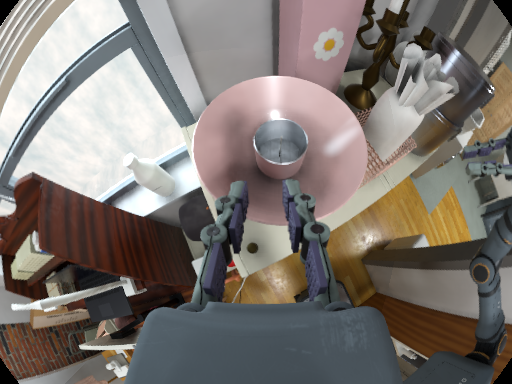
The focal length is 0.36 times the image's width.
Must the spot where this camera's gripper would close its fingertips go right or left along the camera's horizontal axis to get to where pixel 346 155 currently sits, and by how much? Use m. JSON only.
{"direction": "right", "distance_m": 0.117}

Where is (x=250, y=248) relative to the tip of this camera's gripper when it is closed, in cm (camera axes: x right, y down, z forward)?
(-1.6, 8.0, 14.2)

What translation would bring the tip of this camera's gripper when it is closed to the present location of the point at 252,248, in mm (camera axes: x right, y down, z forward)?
(-13, 80, 141)

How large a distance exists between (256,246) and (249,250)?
13 mm

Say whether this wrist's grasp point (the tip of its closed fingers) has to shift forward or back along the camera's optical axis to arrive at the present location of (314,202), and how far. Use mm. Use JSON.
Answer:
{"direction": "back", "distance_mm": 23}

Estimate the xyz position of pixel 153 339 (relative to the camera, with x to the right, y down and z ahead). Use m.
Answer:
(-0.028, 0.041, 0.034)

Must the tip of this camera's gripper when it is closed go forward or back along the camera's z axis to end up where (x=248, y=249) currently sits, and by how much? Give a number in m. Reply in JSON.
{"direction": "forward", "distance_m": 0.143}

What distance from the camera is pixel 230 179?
0.248 meters

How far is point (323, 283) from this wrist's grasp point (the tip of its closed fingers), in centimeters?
8.3

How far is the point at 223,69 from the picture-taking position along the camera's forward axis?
0.320 meters

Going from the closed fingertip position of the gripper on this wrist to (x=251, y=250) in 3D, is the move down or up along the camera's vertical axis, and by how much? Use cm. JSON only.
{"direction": "down", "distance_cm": 8.4}

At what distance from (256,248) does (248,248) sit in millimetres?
13

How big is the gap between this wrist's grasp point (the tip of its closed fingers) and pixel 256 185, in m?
0.118

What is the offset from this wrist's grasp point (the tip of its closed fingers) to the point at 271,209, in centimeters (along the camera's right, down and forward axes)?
(1.1, 1.2, 8.0)

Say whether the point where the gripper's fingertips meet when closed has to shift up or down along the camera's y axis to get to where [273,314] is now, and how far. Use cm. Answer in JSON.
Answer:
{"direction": "down", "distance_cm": 2.8}

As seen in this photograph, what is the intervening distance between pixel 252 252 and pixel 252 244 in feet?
0.043

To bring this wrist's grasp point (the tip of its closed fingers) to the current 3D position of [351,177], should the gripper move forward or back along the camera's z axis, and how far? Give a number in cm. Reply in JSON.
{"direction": "forward", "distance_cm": 6.3}

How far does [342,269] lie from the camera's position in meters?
1.477

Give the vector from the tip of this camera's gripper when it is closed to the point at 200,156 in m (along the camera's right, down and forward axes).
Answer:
(-0.076, -0.053, 0.077)

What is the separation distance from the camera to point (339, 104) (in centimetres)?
22.7
